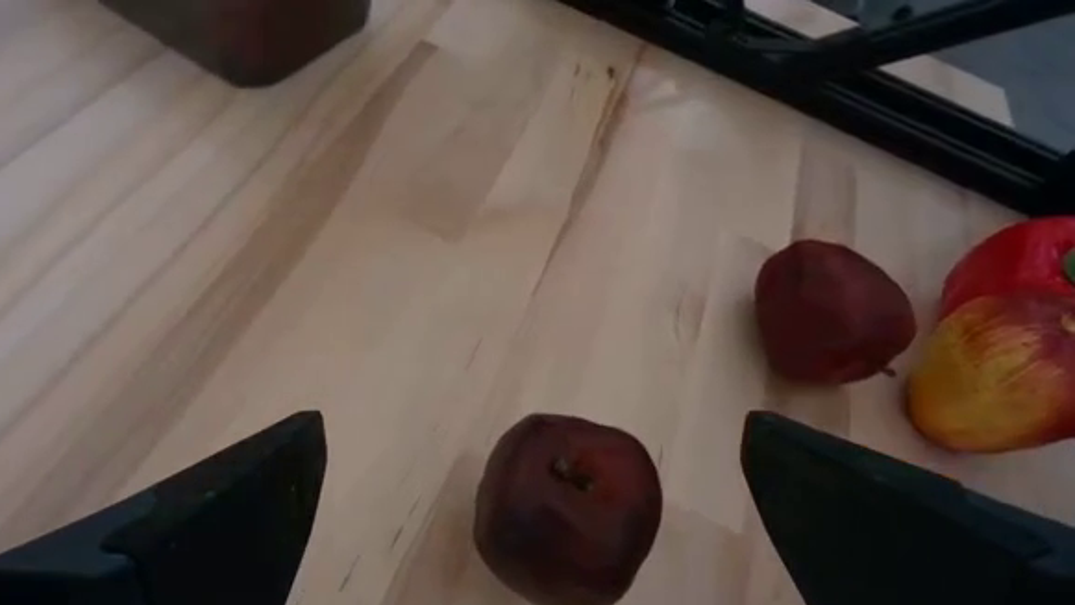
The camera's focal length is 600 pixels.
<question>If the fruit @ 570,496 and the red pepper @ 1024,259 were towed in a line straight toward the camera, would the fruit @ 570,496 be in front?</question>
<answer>yes</answer>
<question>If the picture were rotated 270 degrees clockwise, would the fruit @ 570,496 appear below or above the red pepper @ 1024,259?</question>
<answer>below</answer>
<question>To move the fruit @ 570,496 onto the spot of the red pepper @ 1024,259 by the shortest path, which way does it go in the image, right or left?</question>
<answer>right</answer>
